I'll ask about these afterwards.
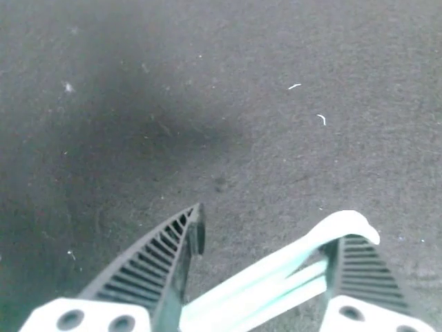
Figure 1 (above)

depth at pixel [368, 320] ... 0.074m
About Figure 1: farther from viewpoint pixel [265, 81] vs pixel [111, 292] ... pixel [265, 81]
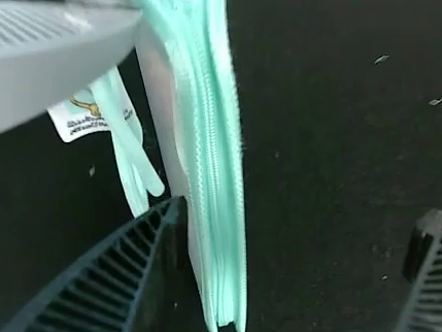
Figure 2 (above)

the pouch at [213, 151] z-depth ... 0.151m
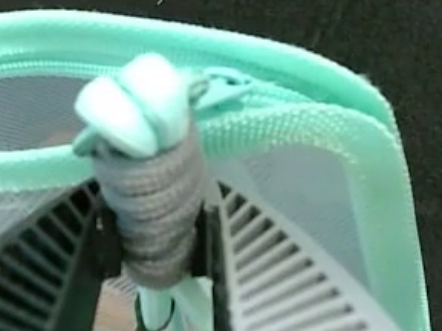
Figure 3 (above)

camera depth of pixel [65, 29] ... 0.121m
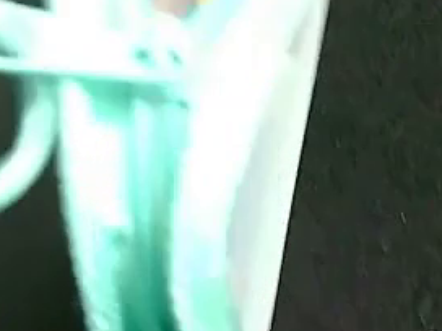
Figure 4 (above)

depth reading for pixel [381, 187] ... 0.287m
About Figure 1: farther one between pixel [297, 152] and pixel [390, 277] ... pixel [297, 152]
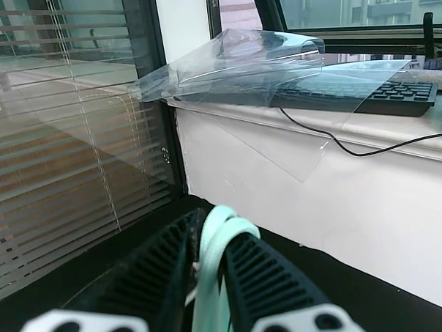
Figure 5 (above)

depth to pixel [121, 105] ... 0.691m
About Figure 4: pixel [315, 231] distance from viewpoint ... 0.288m
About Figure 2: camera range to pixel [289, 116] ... 0.366m
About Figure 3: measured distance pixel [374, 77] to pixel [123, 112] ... 0.251m
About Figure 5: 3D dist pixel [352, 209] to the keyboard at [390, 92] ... 0.190m
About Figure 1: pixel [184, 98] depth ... 0.229m
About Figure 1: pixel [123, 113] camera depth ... 0.233m
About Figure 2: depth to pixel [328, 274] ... 0.312m
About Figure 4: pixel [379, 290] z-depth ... 0.270m
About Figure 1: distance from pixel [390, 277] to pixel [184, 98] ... 0.177m
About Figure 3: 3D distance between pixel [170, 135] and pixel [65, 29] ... 0.033m
